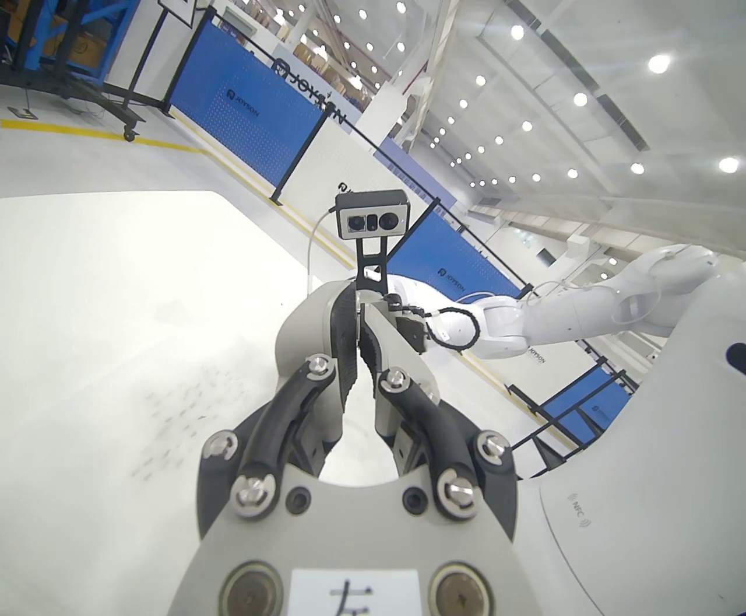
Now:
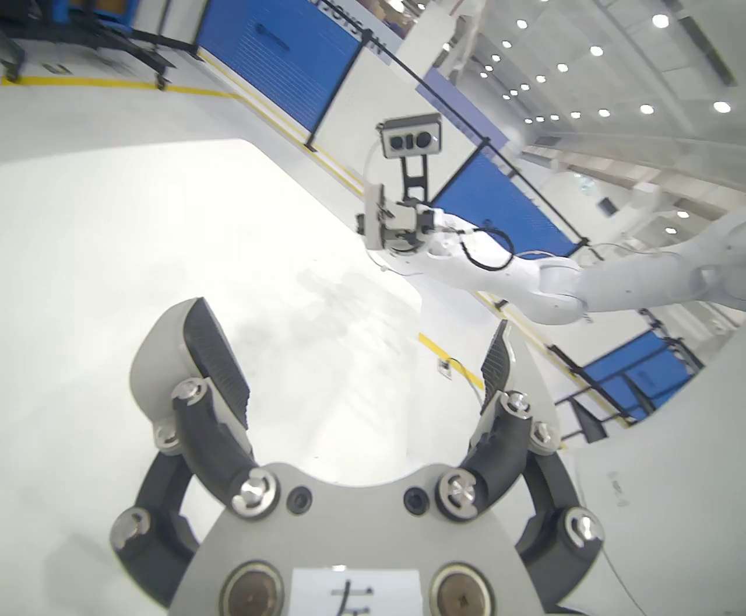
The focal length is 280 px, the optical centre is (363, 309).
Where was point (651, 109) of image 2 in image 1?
[576, 173]
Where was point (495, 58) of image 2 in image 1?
[442, 131]
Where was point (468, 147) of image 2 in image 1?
[422, 206]
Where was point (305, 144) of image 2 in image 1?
[271, 198]
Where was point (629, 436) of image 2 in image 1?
[583, 457]
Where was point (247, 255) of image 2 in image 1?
[215, 299]
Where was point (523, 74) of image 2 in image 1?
[466, 145]
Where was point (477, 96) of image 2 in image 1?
[427, 162]
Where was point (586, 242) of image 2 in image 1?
[530, 288]
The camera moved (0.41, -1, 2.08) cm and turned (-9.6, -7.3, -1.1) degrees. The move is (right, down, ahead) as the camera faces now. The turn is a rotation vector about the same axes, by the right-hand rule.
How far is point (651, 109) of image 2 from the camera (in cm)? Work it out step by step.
Match in image 1: (576, 173)
Lens distortion: too large to triangulate
Depth by eye ≈ 382.8 cm
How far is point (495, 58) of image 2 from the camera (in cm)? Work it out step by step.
Match in image 1: (442, 131)
Lens distortion: too large to triangulate
Depth by eye ≈ 503.3 cm
